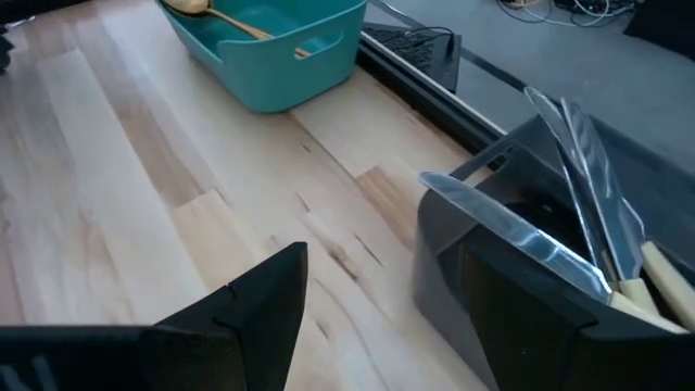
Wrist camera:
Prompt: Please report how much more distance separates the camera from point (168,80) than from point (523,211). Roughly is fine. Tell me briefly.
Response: Roughly 0.09 metres.

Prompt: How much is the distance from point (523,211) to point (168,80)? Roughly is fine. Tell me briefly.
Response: Approximately 0.35 metres.

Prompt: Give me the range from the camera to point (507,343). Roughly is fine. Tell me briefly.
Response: It's roughly 0.08 metres from the lens.

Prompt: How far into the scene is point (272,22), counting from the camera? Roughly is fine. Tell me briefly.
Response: Estimated at 0.41 metres.

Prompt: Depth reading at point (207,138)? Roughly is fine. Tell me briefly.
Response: Maybe 0.31 metres.

